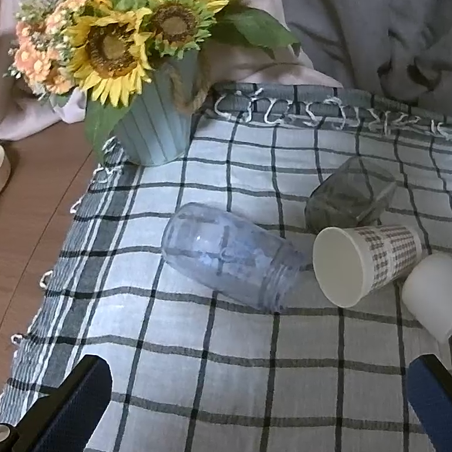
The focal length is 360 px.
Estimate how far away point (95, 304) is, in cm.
33.2
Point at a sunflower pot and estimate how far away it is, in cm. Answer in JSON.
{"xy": [151, 120], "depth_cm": 40.1}
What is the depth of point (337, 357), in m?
0.31
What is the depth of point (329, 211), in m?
0.35
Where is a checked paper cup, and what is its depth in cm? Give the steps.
Position in the image: (366, 258)
Edge pixels: (367, 226), (369, 293)
Apparent size = √((369 − 367)² + (293 − 226)²) = 67 px
Real size ≈ 5.9 cm
Distance = focal length × real size / apparent size = 360 × 5.9 / 67 = 31.7 cm
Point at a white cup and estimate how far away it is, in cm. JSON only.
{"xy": [442, 294], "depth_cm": 28.5}
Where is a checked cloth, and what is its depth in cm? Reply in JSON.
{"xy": [263, 415], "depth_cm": 27.5}
